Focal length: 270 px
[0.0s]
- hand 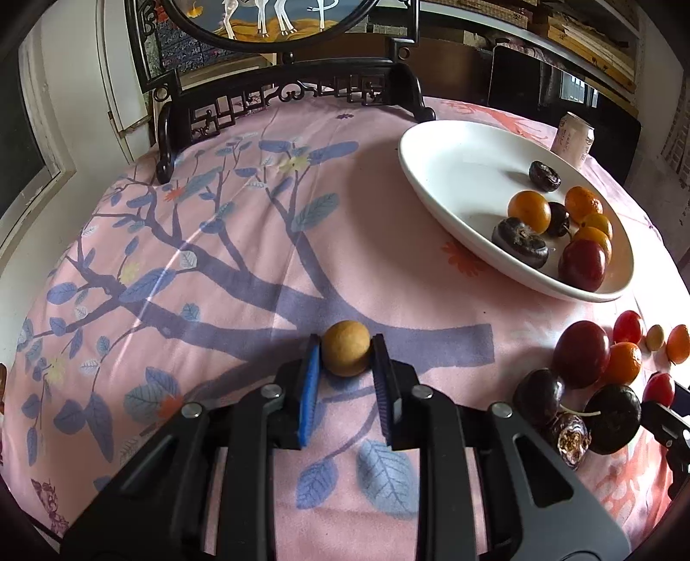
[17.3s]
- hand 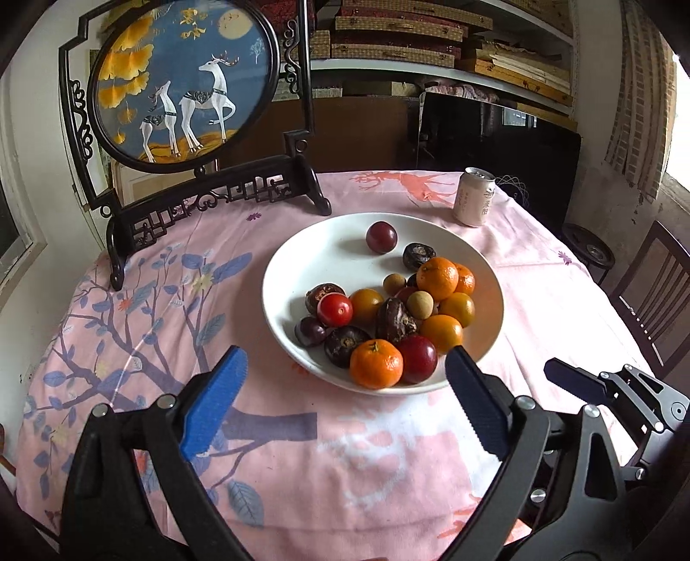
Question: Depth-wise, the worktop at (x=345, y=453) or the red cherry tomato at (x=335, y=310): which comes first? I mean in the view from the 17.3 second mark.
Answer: the worktop

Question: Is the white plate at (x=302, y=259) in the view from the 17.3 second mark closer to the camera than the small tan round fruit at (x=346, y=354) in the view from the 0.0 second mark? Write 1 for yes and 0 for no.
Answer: 0

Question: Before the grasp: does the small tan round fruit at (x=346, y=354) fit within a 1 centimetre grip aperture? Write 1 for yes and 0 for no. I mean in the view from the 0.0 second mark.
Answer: 0

